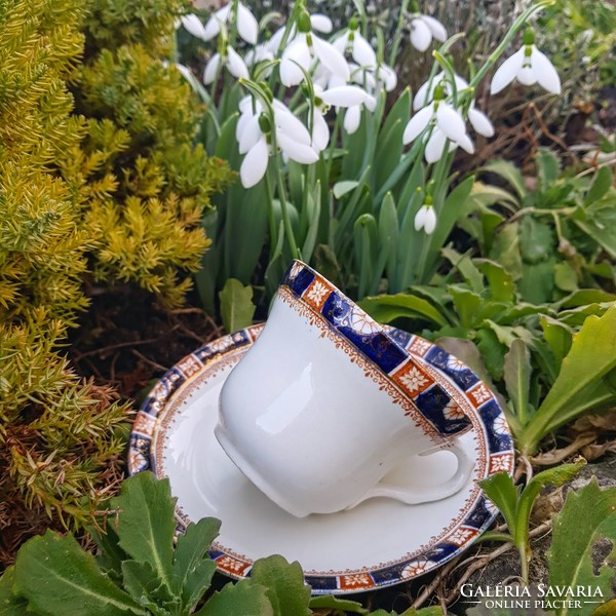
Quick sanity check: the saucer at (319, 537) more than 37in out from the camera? nope
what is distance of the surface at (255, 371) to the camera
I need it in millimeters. roughly 433mm
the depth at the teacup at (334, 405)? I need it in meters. roughly 0.420m
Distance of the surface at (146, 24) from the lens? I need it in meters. roughly 0.539m
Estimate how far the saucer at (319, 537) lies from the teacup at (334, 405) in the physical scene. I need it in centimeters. roughly 5.4cm
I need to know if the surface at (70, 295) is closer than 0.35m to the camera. nope
